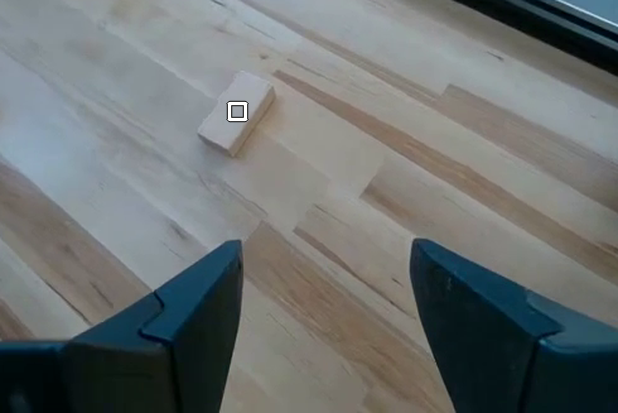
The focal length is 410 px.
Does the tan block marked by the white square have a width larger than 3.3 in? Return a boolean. false
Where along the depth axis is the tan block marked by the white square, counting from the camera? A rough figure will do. 12 in
